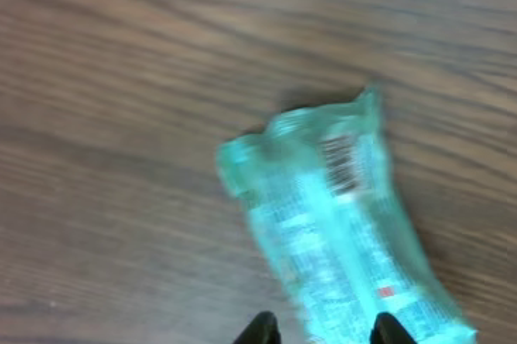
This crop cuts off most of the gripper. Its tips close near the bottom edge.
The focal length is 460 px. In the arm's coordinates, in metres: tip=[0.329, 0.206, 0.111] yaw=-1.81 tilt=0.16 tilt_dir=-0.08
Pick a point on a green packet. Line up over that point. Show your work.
Green packet: at (305, 171)
Where the gripper would land: (328, 197)
Error right in the picture ≈ -0.009 m
Error up in the picture ≈ 0.009 m
Picture right, in the arm's axes = (cos(yaw), sin(yaw)) = (cos(-1.81), sin(-1.81)) = (-0.237, -0.972)
Picture up, in the arm's axes = (-sin(yaw), cos(yaw)) = (0.972, -0.237)
Move = error right × picture right + error up × picture up = -0.009 × (-0.237, -0.972) + 0.009 × (0.972, -0.237) = (0.011, 0.007) m
New position = tip + move = (0.329, 0.206) + (0.011, 0.007) = (0.340, 0.213) m
Distance to move = √(0.011² + 0.007²) = 0.013 m
Lined up before the move (within 0.02 m)? 0.013 < 0.02, so yes
